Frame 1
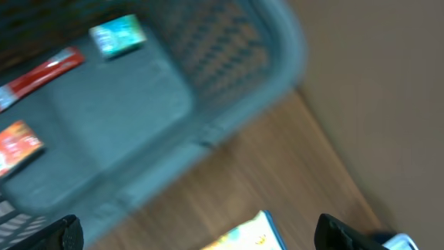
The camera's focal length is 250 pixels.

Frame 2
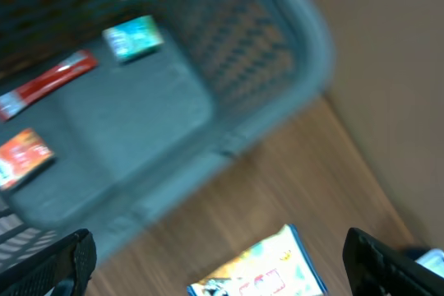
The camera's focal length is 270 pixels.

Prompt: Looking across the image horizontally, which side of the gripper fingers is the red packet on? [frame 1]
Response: Left.

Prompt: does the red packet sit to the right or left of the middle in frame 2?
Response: Left.

